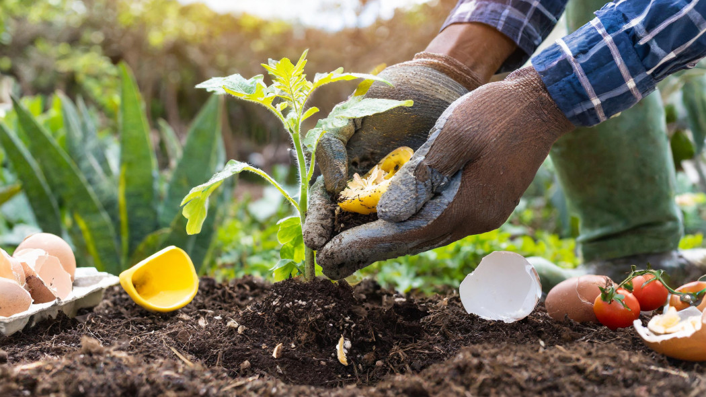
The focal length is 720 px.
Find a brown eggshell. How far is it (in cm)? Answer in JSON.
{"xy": [575, 298], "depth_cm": 46.4}
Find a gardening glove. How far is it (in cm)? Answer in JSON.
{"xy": [458, 175], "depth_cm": 44.6}
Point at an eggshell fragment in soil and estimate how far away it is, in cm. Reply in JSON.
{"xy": [501, 287], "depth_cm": 46.4}
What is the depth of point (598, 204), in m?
0.67
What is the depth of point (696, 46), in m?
0.44
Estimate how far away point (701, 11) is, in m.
0.43
